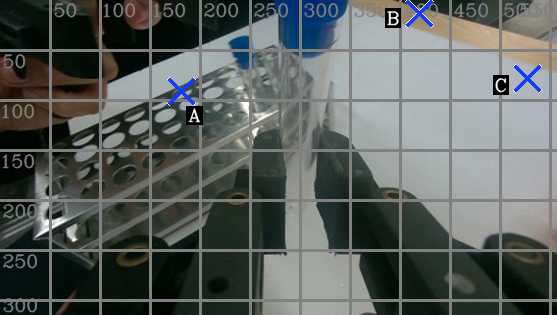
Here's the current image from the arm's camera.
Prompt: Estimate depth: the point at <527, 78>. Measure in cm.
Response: 31.3

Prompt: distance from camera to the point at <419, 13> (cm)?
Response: 49.0

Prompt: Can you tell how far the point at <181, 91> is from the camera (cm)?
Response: 27.0

